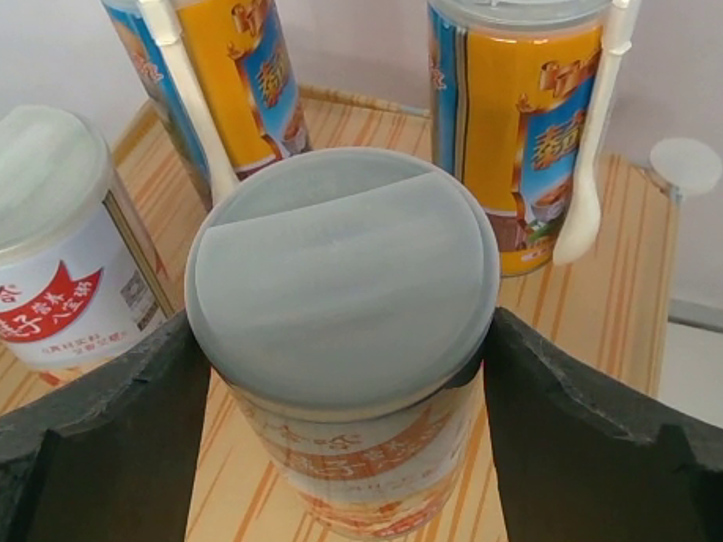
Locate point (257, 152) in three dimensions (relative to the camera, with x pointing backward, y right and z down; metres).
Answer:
(-0.275, -0.047, -0.054)

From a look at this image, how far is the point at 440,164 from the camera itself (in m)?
0.26

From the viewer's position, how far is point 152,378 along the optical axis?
99mm

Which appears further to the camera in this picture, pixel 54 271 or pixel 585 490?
pixel 54 271

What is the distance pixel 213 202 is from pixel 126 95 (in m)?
0.40

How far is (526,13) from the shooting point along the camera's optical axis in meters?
0.18

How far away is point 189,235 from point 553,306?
189 mm

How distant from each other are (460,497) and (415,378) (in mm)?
143

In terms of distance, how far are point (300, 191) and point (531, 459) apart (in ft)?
0.24

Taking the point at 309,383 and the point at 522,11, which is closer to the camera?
the point at 309,383

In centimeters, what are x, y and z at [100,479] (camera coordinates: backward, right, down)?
(-7.8, -3.3, 2.6)

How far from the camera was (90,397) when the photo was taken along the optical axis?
0.296ft

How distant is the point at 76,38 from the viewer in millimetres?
568

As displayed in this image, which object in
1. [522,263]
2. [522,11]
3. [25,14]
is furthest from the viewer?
[25,14]

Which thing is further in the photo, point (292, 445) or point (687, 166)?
point (687, 166)

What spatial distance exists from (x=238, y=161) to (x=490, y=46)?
0.13 meters

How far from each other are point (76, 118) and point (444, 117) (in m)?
0.13

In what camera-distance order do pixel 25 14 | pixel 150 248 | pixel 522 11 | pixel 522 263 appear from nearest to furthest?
pixel 522 11
pixel 150 248
pixel 522 263
pixel 25 14

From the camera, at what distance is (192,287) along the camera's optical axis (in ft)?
0.42

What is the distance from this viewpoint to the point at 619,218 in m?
0.30

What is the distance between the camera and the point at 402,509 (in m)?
0.18

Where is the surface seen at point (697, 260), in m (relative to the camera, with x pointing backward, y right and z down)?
(-0.581, 0.317, -0.010)

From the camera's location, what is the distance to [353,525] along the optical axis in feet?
0.62
